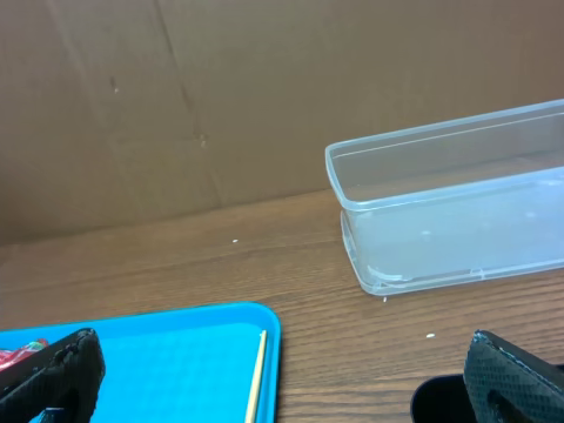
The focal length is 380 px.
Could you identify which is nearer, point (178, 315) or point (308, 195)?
point (178, 315)

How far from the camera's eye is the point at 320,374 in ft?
1.012

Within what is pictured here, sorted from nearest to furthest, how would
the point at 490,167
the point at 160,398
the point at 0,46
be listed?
the point at 160,398 < the point at 490,167 < the point at 0,46

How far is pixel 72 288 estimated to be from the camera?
0.517 meters

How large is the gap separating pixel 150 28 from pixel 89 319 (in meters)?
0.391

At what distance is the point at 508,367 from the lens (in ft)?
0.254

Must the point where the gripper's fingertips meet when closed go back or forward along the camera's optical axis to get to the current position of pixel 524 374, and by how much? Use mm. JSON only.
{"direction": "back", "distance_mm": 22}

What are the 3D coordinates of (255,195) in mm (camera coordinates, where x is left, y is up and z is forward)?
(44, 27, 642)

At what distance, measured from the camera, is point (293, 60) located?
1.769ft

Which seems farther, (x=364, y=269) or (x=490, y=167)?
(x=490, y=167)

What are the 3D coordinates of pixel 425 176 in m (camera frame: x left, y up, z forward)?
(-0.187, 0.045, 0.494)

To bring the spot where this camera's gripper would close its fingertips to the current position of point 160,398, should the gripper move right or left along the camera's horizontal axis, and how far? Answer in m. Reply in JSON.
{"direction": "left", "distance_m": 0.101}

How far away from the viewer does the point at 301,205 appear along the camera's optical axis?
59.9cm

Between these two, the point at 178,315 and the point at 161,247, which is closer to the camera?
the point at 178,315

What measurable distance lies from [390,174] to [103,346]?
1.266 ft

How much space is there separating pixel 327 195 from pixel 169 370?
0.362m

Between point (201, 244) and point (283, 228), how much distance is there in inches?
4.77

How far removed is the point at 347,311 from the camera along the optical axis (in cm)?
36.6

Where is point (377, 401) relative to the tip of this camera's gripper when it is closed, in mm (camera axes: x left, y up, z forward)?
(-70, -103, 181)

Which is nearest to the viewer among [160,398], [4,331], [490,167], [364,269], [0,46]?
[160,398]

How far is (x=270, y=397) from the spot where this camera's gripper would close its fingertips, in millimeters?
208

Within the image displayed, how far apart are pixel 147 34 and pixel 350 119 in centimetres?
31.5

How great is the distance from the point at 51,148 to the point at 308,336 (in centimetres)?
52.7

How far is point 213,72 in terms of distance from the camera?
0.550 metres

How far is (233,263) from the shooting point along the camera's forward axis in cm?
48.7

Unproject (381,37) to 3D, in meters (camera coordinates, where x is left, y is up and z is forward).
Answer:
(-0.137, 0.240, 0.521)

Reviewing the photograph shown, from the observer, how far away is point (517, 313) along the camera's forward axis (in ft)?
1.049
